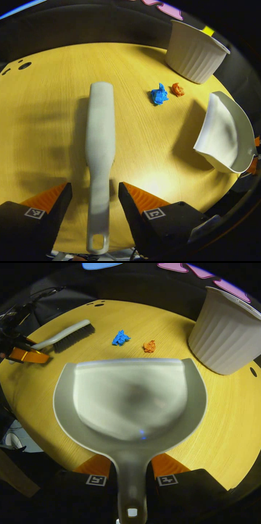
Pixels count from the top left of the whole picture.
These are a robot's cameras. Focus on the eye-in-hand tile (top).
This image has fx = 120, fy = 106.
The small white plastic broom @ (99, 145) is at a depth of 11.7 centimeters.
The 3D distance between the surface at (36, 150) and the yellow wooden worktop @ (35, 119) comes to 6.8 centimeters.
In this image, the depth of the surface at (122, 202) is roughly 11.2 centimeters.
